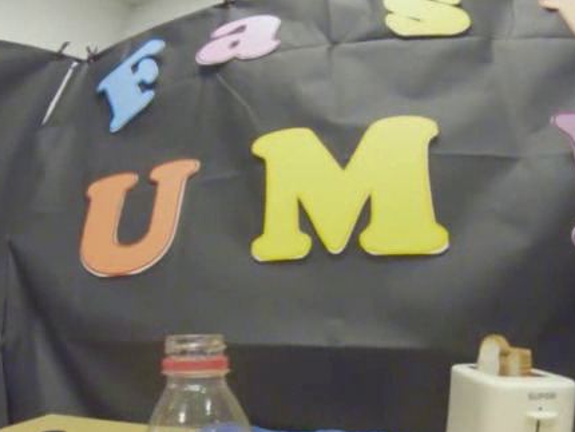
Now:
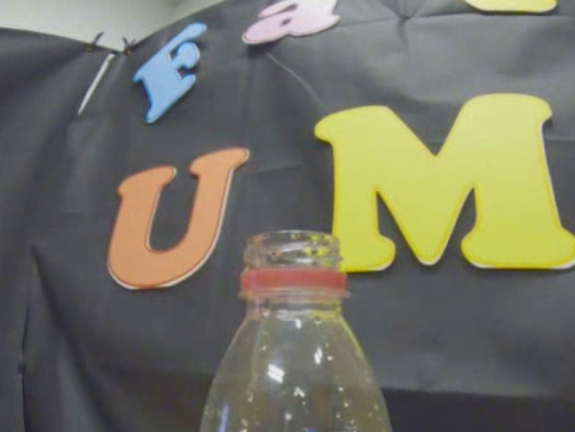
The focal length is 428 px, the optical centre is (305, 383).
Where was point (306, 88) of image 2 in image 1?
[247, 109]
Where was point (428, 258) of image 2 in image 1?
[335, 249]
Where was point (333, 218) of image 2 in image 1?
[265, 220]
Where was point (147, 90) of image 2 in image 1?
[110, 101]
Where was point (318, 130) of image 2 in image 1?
[255, 148]
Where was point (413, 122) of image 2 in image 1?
[329, 141]
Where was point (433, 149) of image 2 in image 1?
[342, 164]
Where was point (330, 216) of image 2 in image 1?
[263, 217]
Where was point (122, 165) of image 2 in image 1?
[88, 169]
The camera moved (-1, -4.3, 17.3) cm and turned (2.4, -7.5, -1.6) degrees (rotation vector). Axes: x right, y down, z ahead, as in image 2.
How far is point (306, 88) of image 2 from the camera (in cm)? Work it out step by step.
In image 1: (247, 109)
Lens distortion: too large to triangulate
Depth ≈ 52.9 cm
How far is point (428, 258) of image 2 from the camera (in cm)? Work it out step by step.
In image 1: (335, 249)
Lens distortion: too large to triangulate
Depth ≈ 45.8 cm
